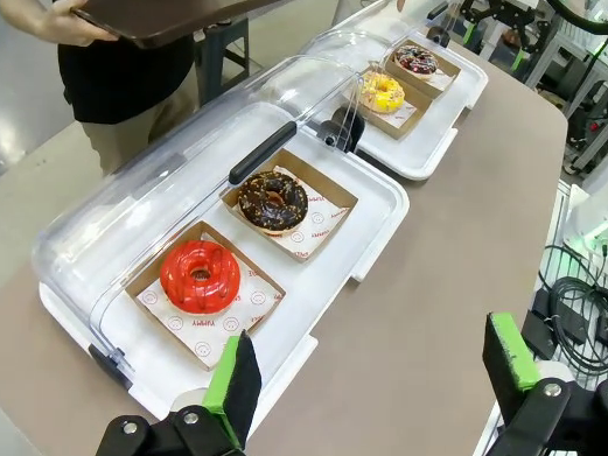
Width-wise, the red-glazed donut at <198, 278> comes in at 95mm.
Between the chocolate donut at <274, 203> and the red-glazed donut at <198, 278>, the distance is 157mm.
